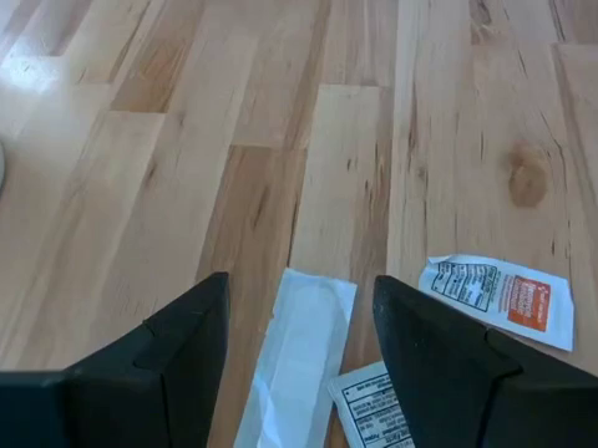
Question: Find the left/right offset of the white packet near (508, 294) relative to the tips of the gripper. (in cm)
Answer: Probably 9.2 centimeters right.

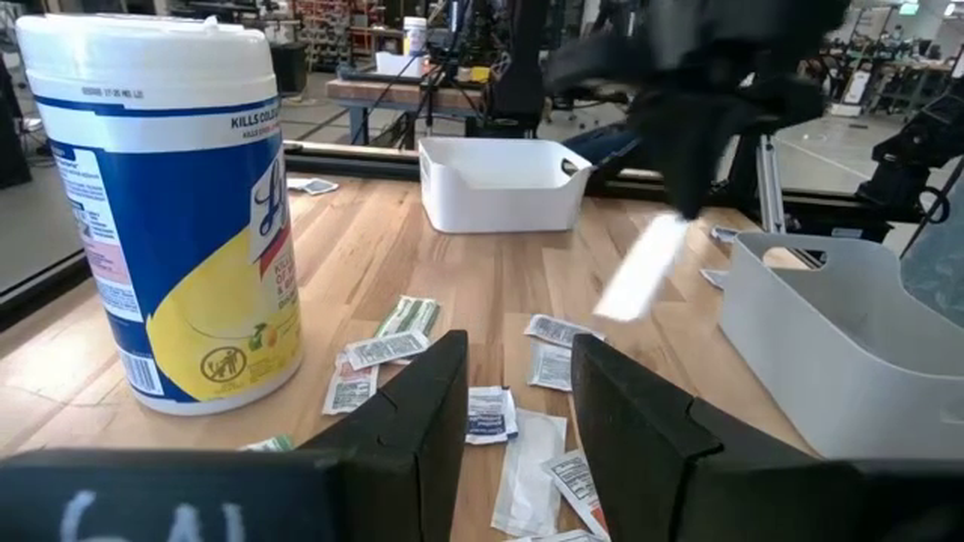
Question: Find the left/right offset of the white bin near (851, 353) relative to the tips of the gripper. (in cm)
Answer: Probably 19.4 centimeters right.

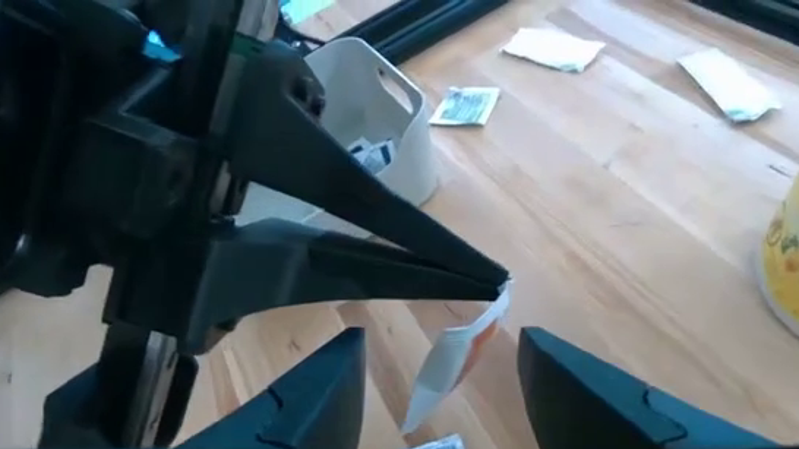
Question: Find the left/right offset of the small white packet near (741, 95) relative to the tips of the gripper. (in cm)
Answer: Probably 23.8 centimeters right.

